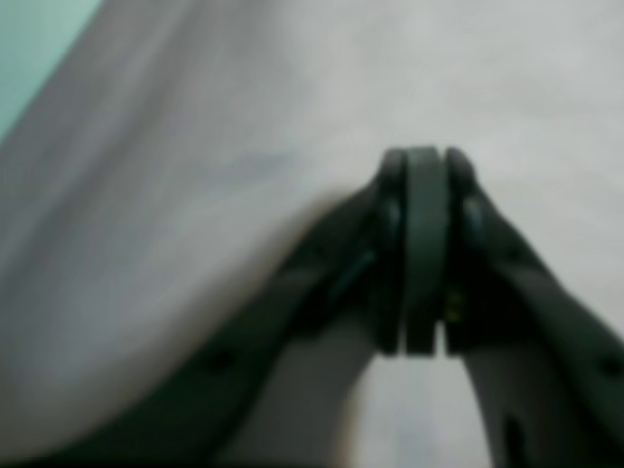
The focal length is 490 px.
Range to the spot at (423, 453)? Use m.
Maybe 0.147 m.
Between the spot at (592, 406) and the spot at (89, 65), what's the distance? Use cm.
roughly 13.5 cm
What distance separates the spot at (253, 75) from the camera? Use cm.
Estimated at 13.8 cm.
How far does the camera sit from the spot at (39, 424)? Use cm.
That's 14.1 cm.
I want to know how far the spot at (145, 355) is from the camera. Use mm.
That's 141 mm.
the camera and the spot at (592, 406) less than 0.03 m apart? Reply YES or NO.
NO
